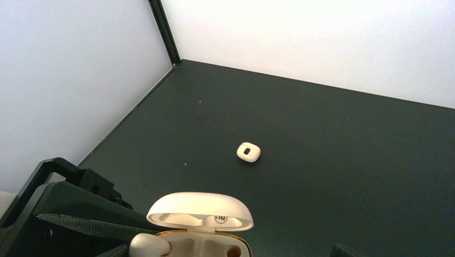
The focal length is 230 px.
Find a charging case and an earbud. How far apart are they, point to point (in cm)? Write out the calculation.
Charging case: pixel (206, 213), depth ~ 11.3 cm
Earbud: pixel (149, 246), depth ~ 11.6 cm
Offset in the image plane ~ 3.4 cm
Depth offset = 11.6 - 11.3 = 0.3 cm
Total distance = sqrt(offset in the image plane**2 + depth offset**2) = sqrt(3.4**2 + 0.3**2) = 3.4 cm
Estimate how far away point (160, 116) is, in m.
0.715
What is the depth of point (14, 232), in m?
0.107
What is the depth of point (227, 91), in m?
0.745
